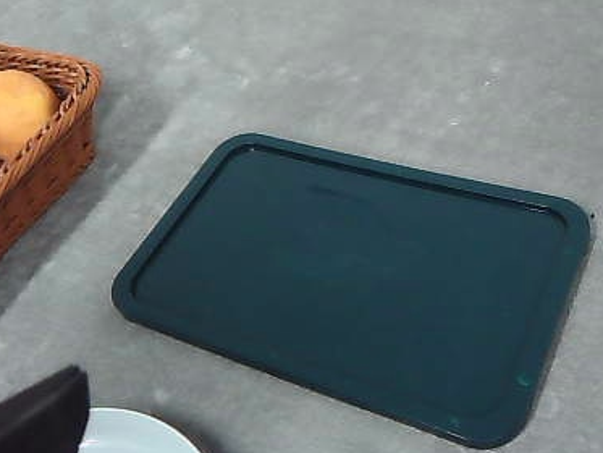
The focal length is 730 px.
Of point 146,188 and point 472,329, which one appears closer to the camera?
point 472,329

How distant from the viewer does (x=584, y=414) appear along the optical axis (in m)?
0.352

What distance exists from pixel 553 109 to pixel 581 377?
8.03 inches

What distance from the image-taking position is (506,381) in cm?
36.7

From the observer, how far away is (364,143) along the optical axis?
0.512 meters

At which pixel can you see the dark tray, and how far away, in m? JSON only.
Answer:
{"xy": [361, 282], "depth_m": 0.431}

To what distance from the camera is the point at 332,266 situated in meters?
0.444

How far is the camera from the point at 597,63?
1.662ft

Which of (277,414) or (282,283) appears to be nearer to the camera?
(277,414)

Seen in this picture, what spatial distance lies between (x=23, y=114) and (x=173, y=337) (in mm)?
201

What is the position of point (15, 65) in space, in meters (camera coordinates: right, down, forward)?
(-0.218, -0.123, 0.576)

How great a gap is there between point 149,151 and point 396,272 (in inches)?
9.16

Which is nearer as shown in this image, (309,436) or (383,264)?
(309,436)

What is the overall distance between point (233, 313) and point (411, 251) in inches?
4.43

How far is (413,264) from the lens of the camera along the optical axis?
0.430 meters

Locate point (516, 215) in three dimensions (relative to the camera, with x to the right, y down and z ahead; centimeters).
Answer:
(13.0, -0.6, 43.3)

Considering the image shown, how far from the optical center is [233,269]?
0.462 metres

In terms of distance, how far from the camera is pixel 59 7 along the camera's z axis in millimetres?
738
